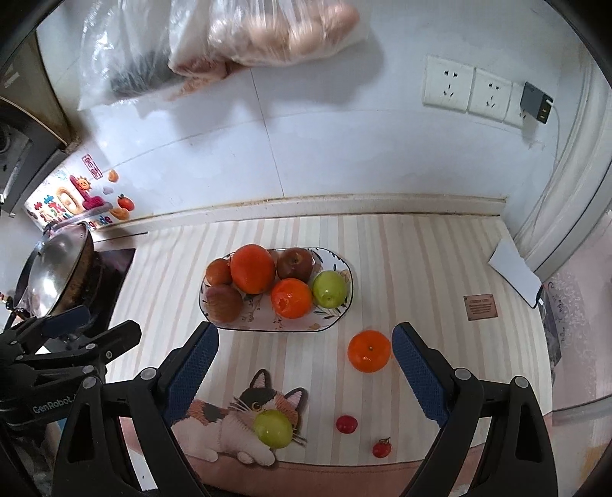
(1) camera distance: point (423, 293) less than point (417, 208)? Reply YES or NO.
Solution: YES.
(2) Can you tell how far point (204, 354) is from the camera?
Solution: 0.094 meters.
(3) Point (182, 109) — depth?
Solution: 0.310 meters.
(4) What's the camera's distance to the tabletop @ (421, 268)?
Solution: 0.405 meters.
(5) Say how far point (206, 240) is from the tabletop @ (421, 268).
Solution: 0.465 meters.
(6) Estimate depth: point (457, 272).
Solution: 0.387 meters.
